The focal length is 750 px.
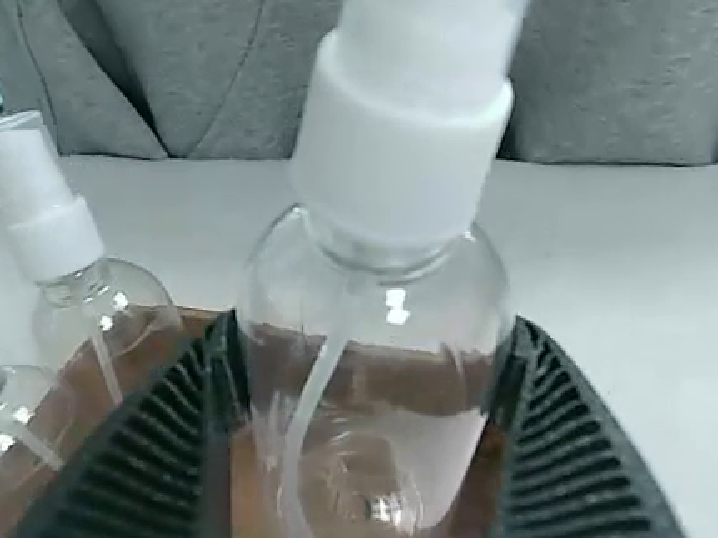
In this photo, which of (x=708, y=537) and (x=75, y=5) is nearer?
(x=708, y=537)

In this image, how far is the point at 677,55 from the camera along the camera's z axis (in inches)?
12.51

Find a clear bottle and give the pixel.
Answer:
[373, 273]

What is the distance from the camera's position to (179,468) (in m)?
0.10

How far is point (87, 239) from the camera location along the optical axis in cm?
21.1

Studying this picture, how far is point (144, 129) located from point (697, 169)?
303 mm

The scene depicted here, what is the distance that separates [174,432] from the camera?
4.16 inches

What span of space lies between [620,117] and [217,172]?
221mm

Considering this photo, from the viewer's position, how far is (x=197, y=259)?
381 millimetres

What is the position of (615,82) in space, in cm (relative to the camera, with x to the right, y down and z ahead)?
(11.5, -8.4, 33.4)

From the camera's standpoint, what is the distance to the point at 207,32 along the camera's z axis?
0.36 meters

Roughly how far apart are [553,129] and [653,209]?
61 mm

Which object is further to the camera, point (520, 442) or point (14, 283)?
point (14, 283)

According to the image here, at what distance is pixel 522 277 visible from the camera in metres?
0.33

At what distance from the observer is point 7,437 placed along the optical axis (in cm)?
19.5

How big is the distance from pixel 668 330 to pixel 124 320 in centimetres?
20.8

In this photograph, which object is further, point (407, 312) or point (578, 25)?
point (578, 25)

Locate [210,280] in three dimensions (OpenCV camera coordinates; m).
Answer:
(-0.072, 0.006, 0.367)
